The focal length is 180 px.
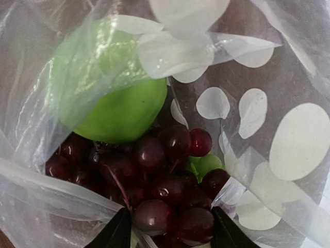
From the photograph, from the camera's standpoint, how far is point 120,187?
7.9cm

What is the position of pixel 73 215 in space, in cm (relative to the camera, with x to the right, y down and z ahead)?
(-5.6, 5.5, 8.5)

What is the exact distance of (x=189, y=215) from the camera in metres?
0.069

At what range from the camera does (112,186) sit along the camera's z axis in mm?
85

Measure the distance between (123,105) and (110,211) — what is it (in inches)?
2.15

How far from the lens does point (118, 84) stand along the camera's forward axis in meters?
0.076

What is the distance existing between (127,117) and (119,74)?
0.068ft

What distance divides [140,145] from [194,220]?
4.5cm

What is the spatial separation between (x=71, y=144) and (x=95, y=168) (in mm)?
20

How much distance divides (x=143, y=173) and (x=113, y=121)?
0.031 m

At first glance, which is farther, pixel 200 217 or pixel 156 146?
pixel 156 146

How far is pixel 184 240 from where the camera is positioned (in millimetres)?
65

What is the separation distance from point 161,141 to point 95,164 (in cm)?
4.0

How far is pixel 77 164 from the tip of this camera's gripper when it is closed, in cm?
6.3

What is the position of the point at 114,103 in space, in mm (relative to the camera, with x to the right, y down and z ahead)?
(-24, -9, 78)

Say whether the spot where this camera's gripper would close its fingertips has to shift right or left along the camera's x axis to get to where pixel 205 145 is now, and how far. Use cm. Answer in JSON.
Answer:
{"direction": "right", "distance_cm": 2.1}

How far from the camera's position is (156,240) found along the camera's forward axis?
7.3cm

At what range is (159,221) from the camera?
2.64 inches

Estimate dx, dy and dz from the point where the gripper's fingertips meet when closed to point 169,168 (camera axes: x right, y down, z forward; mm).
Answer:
(-1, -30, 2)

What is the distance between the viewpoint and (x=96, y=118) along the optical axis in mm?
79

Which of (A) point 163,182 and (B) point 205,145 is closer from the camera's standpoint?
(A) point 163,182

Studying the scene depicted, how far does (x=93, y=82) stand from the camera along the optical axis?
0.072 metres

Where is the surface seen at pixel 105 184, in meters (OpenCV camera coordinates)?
(-0.035, 0.035, 0.091)
